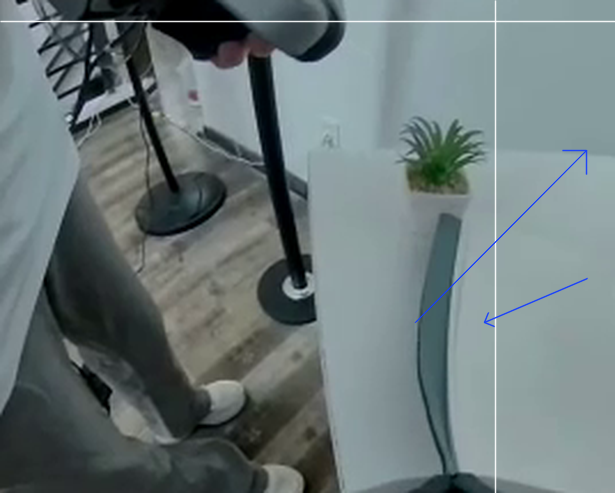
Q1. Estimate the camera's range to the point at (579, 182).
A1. 0.323 meters

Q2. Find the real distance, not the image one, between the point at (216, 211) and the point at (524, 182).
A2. 1.440 meters

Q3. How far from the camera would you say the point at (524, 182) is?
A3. 0.327 meters

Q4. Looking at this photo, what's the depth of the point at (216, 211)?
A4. 1.624 meters

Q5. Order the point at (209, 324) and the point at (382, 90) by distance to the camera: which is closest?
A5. The point at (382, 90)

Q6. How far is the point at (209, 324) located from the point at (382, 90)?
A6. 0.897 meters

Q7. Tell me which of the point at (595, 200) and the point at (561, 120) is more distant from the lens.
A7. The point at (561, 120)

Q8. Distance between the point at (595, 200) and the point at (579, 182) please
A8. 0.036 meters

